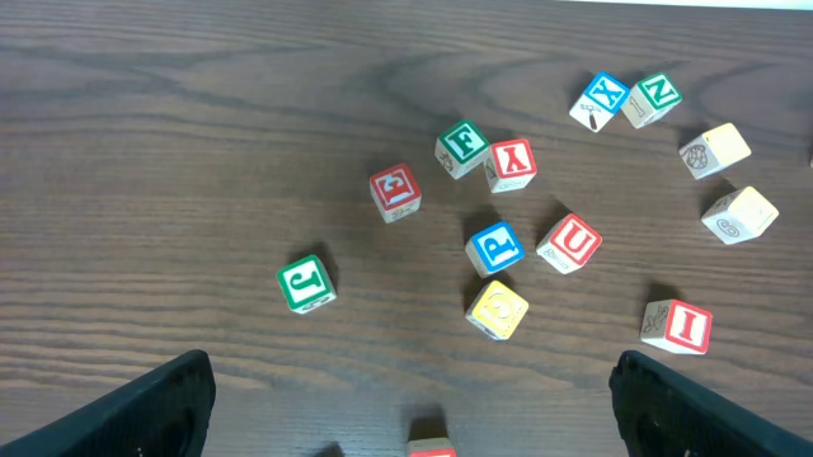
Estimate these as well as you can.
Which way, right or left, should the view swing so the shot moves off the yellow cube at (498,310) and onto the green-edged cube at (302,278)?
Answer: Left
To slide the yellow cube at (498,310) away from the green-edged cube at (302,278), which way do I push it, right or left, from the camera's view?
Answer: Right
